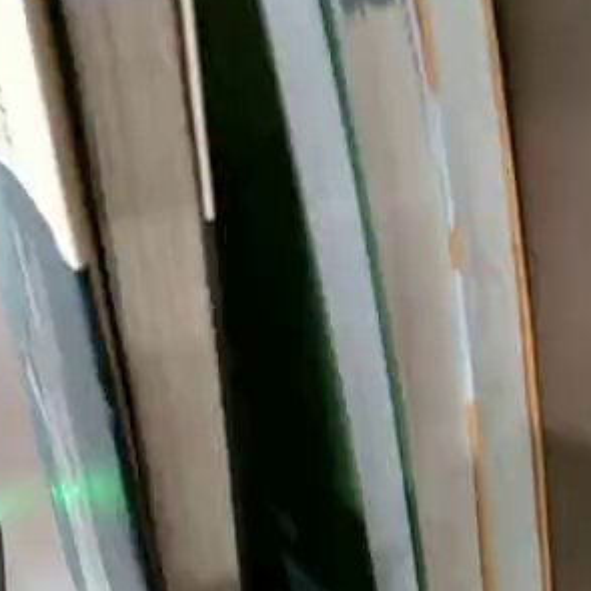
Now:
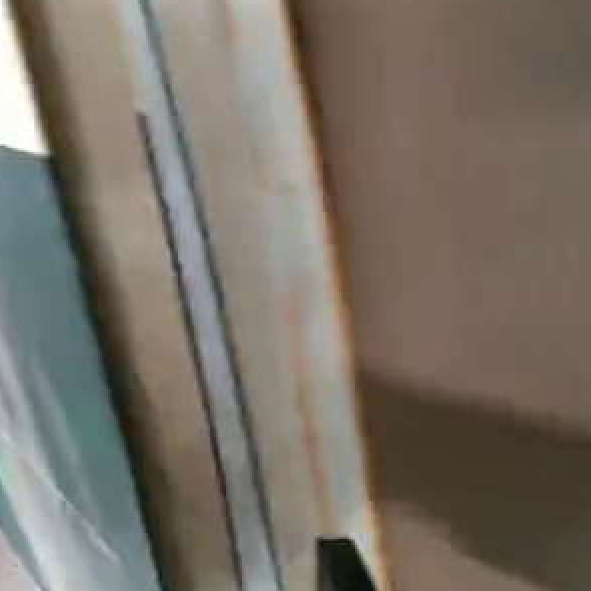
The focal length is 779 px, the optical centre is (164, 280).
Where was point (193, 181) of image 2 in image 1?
[377, 262]
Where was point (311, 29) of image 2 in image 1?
[526, 64]
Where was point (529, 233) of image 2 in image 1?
out of view
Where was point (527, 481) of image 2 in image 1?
out of view
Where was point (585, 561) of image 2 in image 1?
out of view
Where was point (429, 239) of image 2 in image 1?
out of view
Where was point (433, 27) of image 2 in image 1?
out of view
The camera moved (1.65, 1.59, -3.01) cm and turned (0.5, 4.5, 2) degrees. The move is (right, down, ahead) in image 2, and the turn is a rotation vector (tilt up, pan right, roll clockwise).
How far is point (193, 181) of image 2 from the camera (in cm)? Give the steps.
Match in image 1: (377, 262)
Lens distortion: small
With the camera's turn undone = (377, 262) rotated by (-0.5, -4.5, -2) degrees = (312, 263)
Parallax in x = 312 − 193 = 119 px
Pixels from centre = 312 − 164 = 148 px
Depth = (focal length × move right − pixels from centre × move ahead) ÷ parallax = (779 × 1.65 − 148 × (-3.01)) ÷ 119 = (1285.35 − (-445.48)) ÷ 119 = 1730.83 ÷ 119 = 14.5 cm
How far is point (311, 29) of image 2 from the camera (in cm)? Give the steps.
Match in image 1: (526, 64)
Lens distortion: small
With the camera's turn undone = (526, 64) rotated by (-0.5, -4.5, -2) degrees = (446, 67)
Parallax in x = 446 − 311 = 135 px
Pixels from centre = 446 − 164 = 282 px
Depth = (focal length × move right − pixels from centre × move ahead) ÷ parallax = (779 × 1.65 − 282 × (-3.01)) ÷ 135 = (1285.35 − (-848.82)) ÷ 135 = 2134.17 ÷ 135 = 15.8 cm
